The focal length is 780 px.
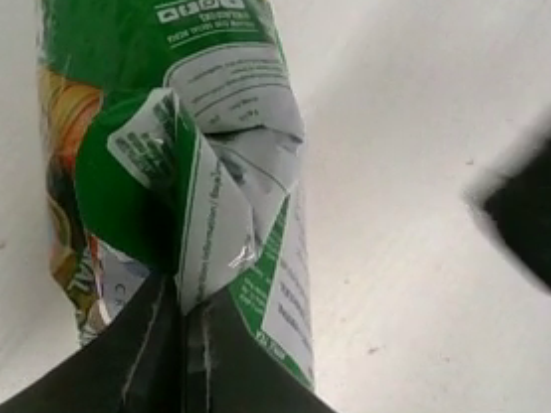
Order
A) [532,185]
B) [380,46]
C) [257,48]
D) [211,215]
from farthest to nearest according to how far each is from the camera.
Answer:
[380,46] → [257,48] → [211,215] → [532,185]

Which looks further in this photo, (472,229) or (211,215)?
(472,229)

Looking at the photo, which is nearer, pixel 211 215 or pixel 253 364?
pixel 253 364

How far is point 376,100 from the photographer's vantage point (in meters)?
0.283

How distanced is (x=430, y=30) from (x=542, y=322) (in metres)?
0.127

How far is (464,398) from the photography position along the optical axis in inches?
12.15

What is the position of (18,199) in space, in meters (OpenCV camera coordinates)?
(-0.078, -0.002, 0.233)

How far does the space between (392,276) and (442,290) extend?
23 millimetres

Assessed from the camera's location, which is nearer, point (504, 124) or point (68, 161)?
point (68, 161)

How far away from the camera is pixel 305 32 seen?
0.885ft

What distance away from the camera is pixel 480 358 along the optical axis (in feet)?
1.019

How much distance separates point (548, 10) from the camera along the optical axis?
1.028 ft

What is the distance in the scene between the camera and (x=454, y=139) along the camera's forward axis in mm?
299

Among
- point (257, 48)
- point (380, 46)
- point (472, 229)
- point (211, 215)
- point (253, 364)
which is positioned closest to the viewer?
point (253, 364)

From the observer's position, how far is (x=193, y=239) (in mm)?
125

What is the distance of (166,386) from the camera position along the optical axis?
89 millimetres

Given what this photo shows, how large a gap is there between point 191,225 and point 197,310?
0.55 inches

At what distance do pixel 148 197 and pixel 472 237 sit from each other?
0.658 feet

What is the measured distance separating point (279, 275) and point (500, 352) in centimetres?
19.0

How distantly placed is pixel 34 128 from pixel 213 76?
0.366ft

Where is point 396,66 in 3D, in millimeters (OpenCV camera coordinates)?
(44, -51, 286)

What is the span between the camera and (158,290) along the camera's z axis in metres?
0.126

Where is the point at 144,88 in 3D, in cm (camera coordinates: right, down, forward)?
(-2.4, -2.1, 13.8)
